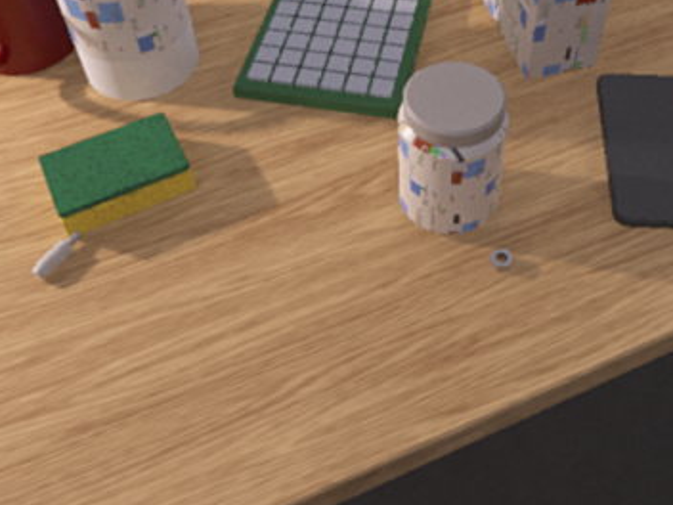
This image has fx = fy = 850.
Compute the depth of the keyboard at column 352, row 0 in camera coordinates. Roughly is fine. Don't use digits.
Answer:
six hundred eighty-seven millimetres
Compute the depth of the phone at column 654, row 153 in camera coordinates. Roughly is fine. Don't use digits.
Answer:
five hundred eighty-six millimetres
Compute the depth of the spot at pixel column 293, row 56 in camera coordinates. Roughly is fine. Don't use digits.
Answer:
six hundred fifty-two millimetres
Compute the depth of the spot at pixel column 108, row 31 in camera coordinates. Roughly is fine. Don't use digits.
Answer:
six hundred two millimetres
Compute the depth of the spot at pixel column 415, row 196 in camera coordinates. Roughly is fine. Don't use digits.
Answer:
five hundred forty-five millimetres
